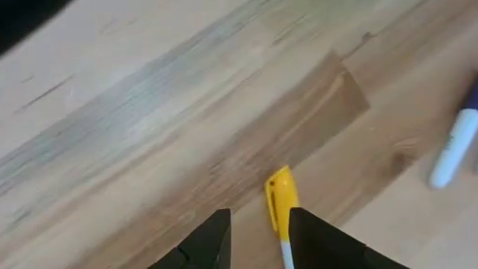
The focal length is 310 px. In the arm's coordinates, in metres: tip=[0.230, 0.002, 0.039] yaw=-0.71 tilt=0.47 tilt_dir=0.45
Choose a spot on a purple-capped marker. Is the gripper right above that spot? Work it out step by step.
Purple-capped marker: at (468, 122)
Where the gripper would land: (233, 214)
Gap right in the picture ≈ 0.139 m
Gap up in the picture ≈ 0.053 m
Picture right, in the arm's axes = (cos(yaw), sin(yaw)) = (cos(-0.71), sin(-0.71)) = (0.758, -0.652)
Picture up, in the arm's axes = (-sin(yaw), cos(yaw)) = (0.652, 0.758)
Move = gap right · picture right + gap up · picture up = 0.139 · (0.758, -0.652) + 0.053 · (0.652, 0.758) = (0.140, -0.050) m
Goal = tip + move = (0.230, 0.002) + (0.140, -0.050) = (0.370, -0.048) m
Distance to move = √(0.140² + (-0.050)²) = 0.149 m
Lined up (within 0.02 m)? 0.149 ≥ 0.02, so no
